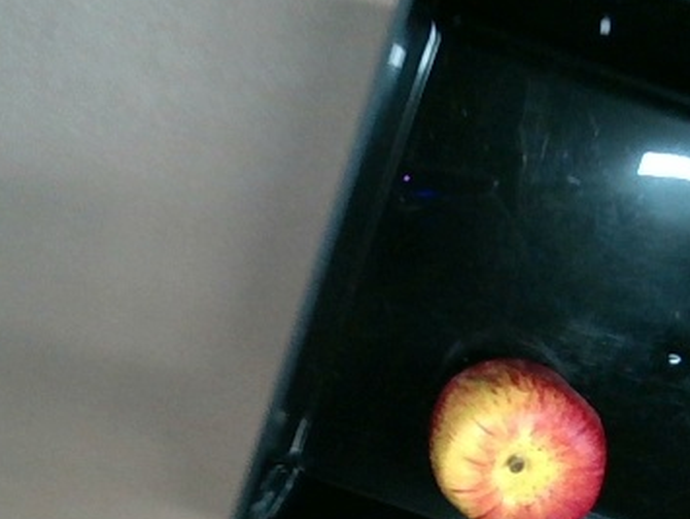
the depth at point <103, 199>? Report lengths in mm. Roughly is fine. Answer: 359 mm
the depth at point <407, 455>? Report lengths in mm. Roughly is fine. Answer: 355 mm
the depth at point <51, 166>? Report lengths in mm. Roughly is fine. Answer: 361 mm
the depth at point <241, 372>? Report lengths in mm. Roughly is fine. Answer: 361 mm
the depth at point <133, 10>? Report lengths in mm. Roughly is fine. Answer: 349 mm
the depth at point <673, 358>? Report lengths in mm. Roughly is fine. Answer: 336 mm
